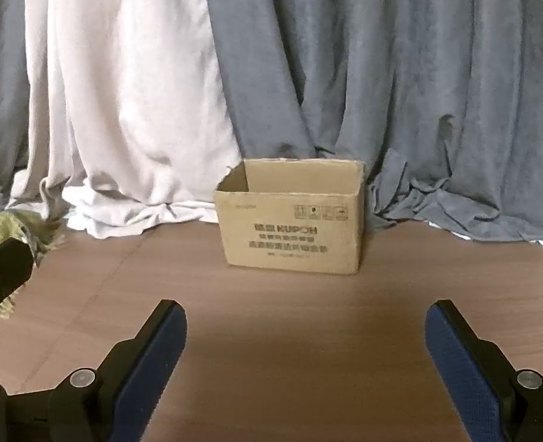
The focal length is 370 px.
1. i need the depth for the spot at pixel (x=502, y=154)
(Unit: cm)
55.0 cm.
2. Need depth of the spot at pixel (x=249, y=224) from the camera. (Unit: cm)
59.3 cm.
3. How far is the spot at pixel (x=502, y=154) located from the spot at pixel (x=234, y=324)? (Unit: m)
0.535 m.
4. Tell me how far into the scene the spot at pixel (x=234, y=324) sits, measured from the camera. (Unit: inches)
20.4 in.
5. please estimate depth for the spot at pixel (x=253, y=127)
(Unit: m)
0.710 m.
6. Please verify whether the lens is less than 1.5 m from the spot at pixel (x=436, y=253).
Yes.
